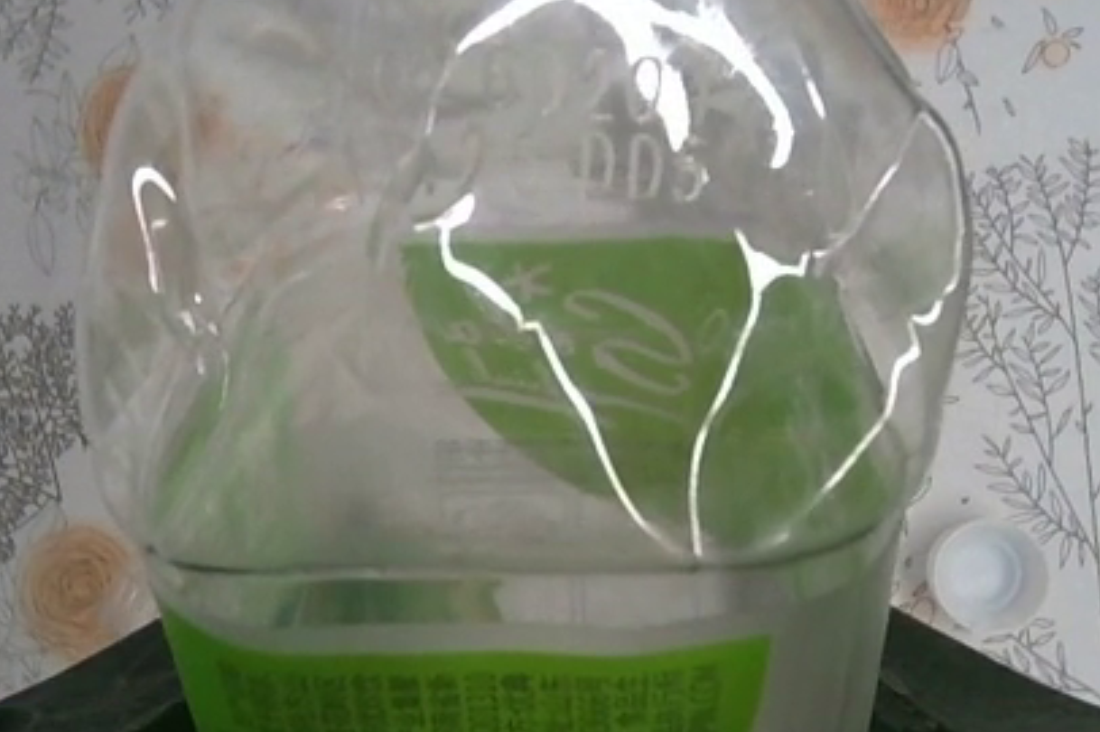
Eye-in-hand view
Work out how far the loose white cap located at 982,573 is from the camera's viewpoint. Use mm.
299 mm.
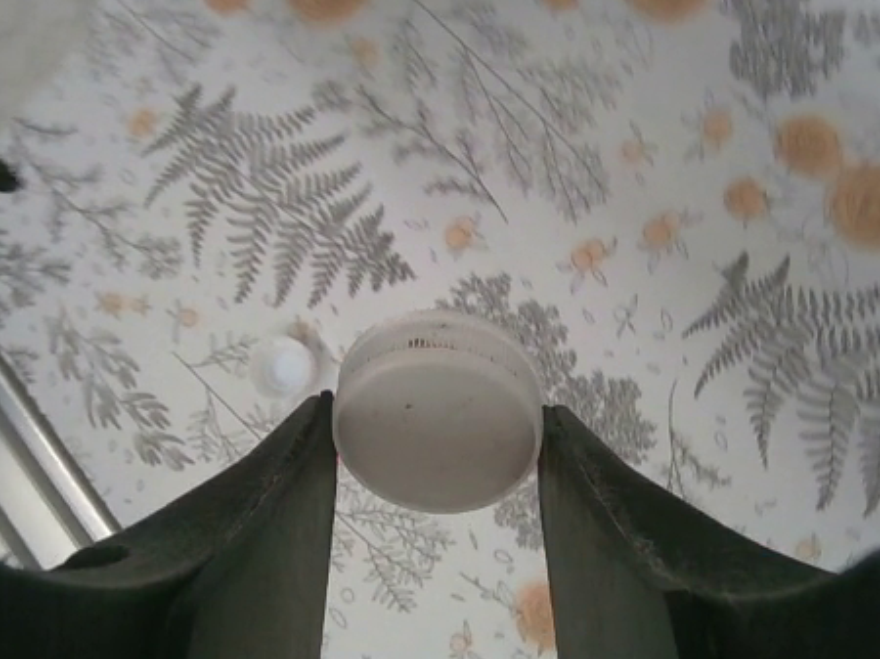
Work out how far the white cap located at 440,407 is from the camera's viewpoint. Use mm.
135 mm.
